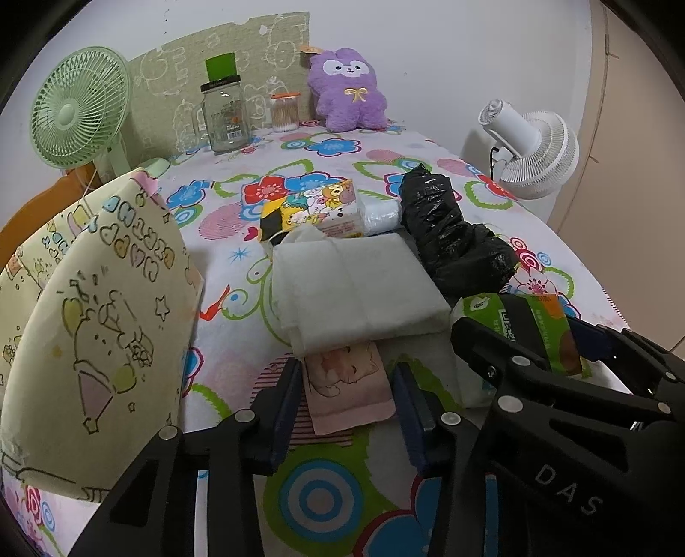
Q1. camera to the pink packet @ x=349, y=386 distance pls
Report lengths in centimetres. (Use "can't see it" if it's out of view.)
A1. about 11.5 cm

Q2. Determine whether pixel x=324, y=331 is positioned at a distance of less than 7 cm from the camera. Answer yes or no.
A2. no

